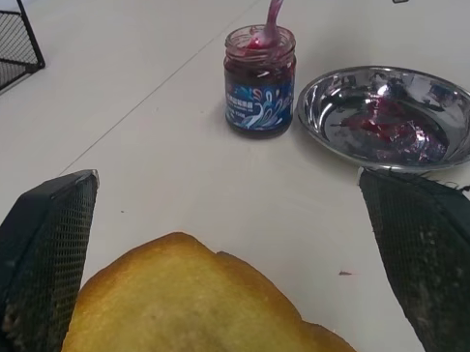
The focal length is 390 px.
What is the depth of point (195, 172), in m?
0.30
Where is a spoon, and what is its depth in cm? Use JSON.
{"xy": [277, 3], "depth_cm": 28.6}
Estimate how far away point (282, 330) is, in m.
0.17
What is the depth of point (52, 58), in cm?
48.8
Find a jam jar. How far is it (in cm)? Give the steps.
Position in the image: (261, 92)
Endpoints: (260, 25), (260, 137)
Span in the image = 137 - 25 = 112 px
True span ≈ 8.8 cm
Distance from the camera = focal length * true span / span in the image = 390 * 8.8 / 112 = 30.6 cm
